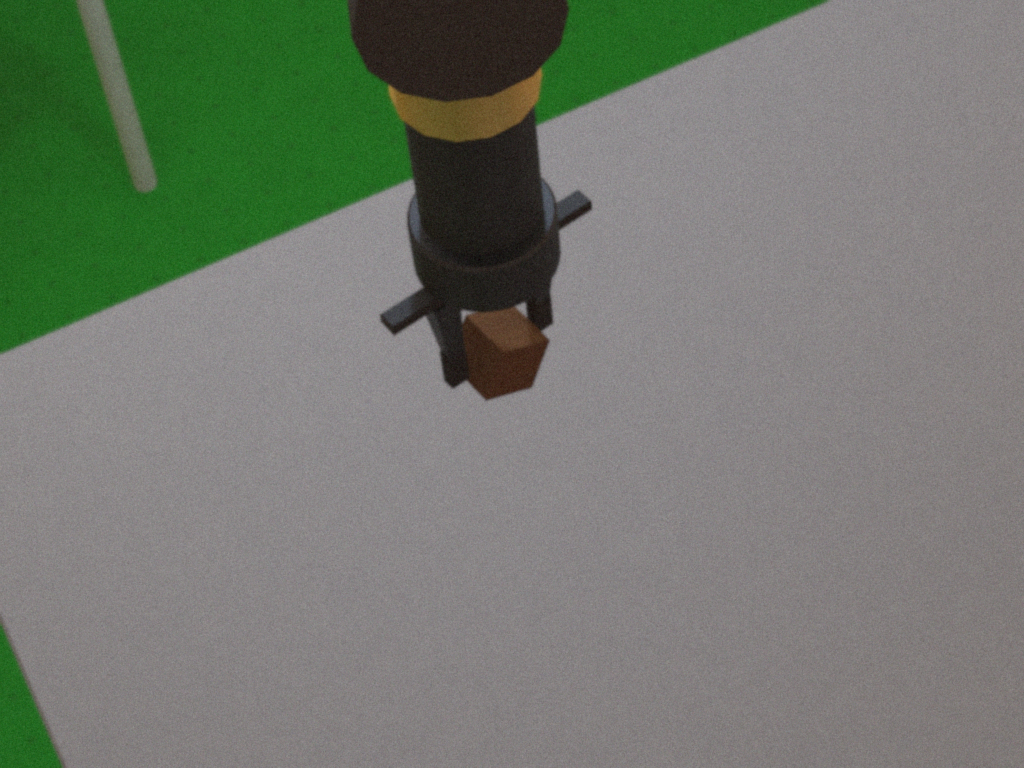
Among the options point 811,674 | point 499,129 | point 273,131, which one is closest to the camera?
point 499,129

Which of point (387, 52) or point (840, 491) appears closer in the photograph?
point (387, 52)

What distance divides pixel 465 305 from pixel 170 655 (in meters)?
0.375

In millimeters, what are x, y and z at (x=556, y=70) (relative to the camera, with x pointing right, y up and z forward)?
(55, 387, 2701)

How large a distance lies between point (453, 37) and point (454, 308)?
0.177 m

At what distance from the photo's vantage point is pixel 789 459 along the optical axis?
1217 mm

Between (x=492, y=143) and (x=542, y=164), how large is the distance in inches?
21.61

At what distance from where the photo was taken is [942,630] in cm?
114.5

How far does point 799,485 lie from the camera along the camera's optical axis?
1206mm

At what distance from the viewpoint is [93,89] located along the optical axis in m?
2.739

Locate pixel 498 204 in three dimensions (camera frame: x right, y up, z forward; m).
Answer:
(-0.005, 0.069, 0.843)

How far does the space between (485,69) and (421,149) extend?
0.236 ft

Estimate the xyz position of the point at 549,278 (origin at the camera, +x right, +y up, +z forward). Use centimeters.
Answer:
(1.5, 4.3, 89.0)

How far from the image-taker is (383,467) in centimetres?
123.3

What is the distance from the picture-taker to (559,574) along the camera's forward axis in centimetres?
118.3

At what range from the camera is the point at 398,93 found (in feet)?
2.640

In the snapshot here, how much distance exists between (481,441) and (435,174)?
422 mm

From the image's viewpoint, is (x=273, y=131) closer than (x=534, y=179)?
No

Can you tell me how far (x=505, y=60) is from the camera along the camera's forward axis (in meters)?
0.760

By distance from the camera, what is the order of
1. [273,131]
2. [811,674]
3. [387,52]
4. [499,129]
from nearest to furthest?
1. [387,52]
2. [499,129]
3. [811,674]
4. [273,131]

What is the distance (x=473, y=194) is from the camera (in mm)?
836

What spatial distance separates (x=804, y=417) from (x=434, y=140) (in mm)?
472

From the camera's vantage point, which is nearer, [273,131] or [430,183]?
[430,183]
